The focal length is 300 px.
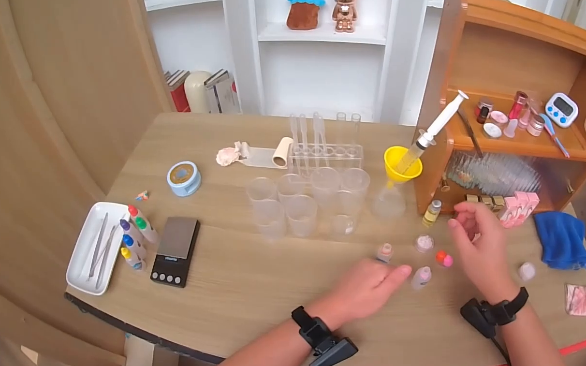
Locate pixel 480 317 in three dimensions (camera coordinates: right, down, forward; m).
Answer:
(0.263, 0.209, 0.340)

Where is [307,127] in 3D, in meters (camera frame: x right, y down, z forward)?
(0.024, -0.099, 0.521)

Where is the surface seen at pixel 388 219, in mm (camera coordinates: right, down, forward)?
(177, 70, 532)

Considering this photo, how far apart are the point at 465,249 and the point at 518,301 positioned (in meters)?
0.116

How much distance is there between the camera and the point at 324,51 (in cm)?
131.8

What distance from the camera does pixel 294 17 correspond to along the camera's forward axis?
1238mm

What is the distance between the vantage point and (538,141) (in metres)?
0.379

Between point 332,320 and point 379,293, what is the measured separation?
0.075 meters

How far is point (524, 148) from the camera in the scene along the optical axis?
1.201 ft

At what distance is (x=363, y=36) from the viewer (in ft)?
4.019

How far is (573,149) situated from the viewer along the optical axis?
0.359 meters

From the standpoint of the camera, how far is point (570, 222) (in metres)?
0.425

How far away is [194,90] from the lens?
5.214 feet

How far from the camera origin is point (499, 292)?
0.311 m
